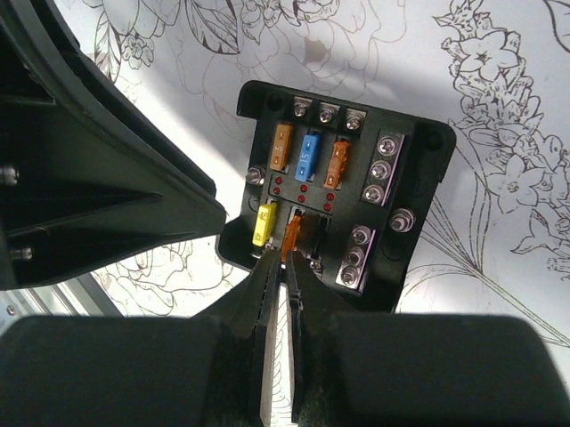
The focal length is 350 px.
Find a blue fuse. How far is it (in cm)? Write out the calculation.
Position in the image: (309, 150)
Edges: (302, 180), (313, 134)
Apparent span = √((313 - 302)² + (180 - 134)²) = 47 px
Physical span ≈ 1.9 cm
Distance = focal length · physical span / apparent span = 350 · 1.9 / 47 = 14.1 cm
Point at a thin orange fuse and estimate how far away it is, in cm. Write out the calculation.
Position in the image: (339, 157)
Edges: (331, 188), (343, 140)
Apparent span = √((343 - 331)² + (188 - 140)²) = 49 px
Physical span ≈ 2.0 cm
Distance = focal length · physical span / apparent span = 350 · 2.0 / 49 = 14.3 cm
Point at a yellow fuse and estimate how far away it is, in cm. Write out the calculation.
Position in the image: (265, 213)
Edges: (260, 245), (269, 202)
Apparent span = √((269 - 260)² + (245 - 202)²) = 44 px
Physical span ≈ 2.0 cm
Distance = focal length · physical span / apparent span = 350 · 2.0 / 44 = 15.9 cm
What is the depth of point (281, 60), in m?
0.171
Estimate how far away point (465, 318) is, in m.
0.035
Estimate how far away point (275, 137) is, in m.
0.151
